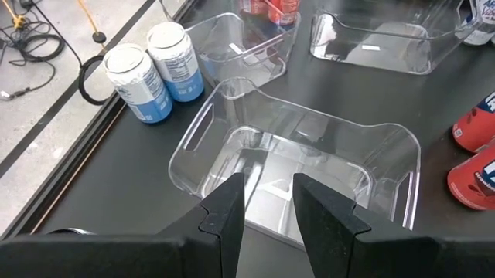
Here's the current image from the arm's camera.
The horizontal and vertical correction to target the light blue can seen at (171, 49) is 12 cm left and 6 cm up.
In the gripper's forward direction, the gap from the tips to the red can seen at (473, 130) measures 25 cm.
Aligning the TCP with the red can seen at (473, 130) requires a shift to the right.
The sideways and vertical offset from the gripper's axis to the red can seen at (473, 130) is 31 cm right and 5 cm down.
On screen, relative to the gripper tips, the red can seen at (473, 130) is higher.
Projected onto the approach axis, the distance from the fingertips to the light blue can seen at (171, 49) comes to 28 cm.
